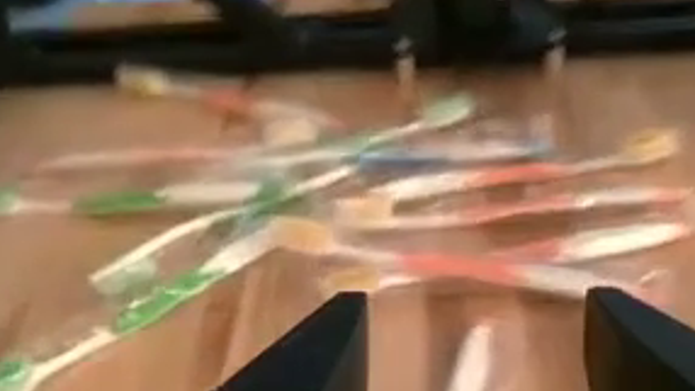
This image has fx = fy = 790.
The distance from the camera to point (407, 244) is 40.4 cm.
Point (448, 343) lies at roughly 34.4 cm from the camera.
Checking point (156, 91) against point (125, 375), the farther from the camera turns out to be point (156, 91).
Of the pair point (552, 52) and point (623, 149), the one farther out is point (552, 52).
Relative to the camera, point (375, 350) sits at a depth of 34.5 cm.
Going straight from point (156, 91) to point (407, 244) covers 26.0 cm.
